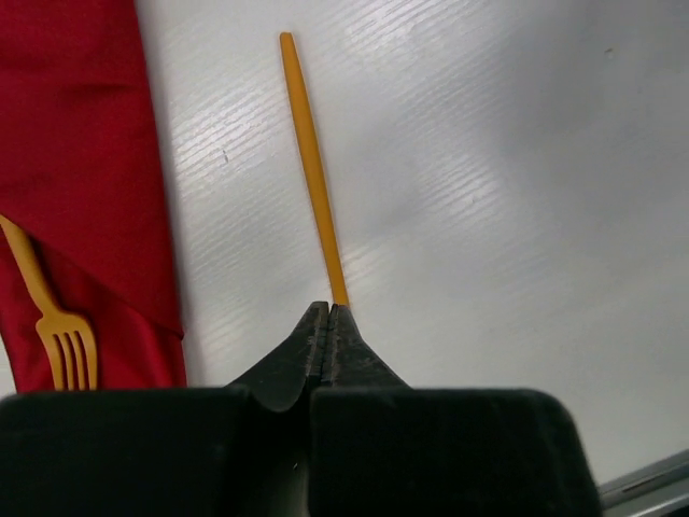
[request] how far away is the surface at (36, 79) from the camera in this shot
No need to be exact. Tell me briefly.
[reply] Its depth is about 15 centimetres.
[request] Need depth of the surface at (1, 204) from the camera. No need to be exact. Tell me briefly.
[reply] Approximately 16 centimetres.
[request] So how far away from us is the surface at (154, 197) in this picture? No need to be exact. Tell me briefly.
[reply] About 18 centimetres.
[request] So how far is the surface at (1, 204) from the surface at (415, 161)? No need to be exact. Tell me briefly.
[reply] Around 17 centimetres, point to point.
